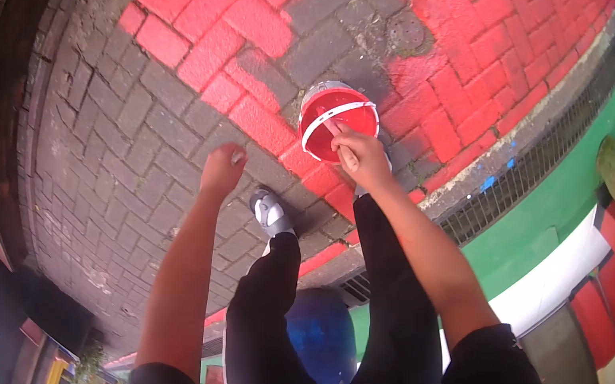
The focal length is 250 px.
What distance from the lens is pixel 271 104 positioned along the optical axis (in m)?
0.663

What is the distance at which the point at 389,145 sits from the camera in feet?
2.450

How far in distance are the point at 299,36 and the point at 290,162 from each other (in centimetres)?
39.1

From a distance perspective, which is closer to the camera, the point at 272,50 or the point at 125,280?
the point at 272,50

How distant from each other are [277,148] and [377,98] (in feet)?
1.112

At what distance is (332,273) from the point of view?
1.099m

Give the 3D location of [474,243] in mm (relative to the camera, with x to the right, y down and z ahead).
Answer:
(873, 258, 1038)

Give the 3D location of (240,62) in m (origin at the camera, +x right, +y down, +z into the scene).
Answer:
(-0.179, -0.350, 0.577)

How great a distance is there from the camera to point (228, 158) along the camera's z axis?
458 mm

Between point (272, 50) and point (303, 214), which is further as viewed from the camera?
point (303, 214)

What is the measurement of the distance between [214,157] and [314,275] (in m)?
0.838

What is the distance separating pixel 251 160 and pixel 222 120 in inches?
6.41

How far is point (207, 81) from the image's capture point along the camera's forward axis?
1.975ft

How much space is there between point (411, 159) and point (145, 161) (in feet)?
3.111

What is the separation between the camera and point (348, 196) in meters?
0.871

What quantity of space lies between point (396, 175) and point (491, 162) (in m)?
0.457

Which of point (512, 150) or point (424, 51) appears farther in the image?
point (512, 150)

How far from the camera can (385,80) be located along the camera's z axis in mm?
631

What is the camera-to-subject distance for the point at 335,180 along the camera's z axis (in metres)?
0.827

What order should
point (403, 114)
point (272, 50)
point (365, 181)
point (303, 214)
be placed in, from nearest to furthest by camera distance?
point (365, 181), point (272, 50), point (403, 114), point (303, 214)

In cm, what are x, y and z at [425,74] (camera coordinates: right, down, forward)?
(35.6, -36.1, 62.1)

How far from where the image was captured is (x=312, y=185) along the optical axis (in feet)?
2.743

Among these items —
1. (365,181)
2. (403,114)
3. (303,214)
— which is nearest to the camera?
(365,181)
